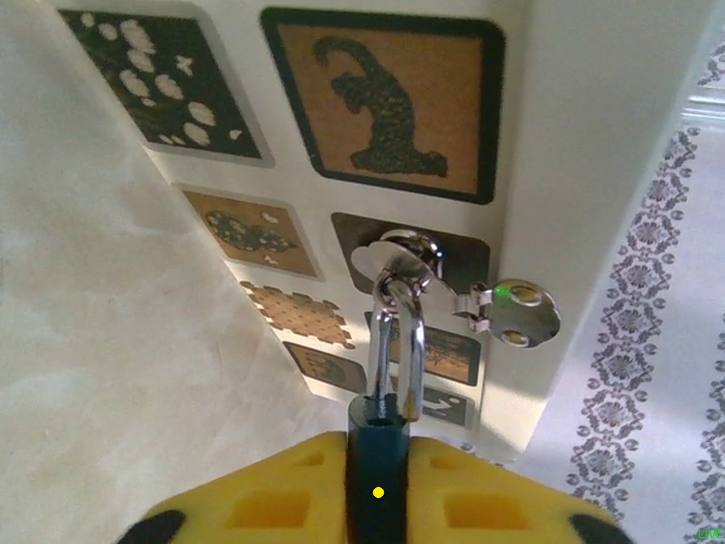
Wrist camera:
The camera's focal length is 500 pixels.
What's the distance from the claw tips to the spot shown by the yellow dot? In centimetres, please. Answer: 1.4 centimeters
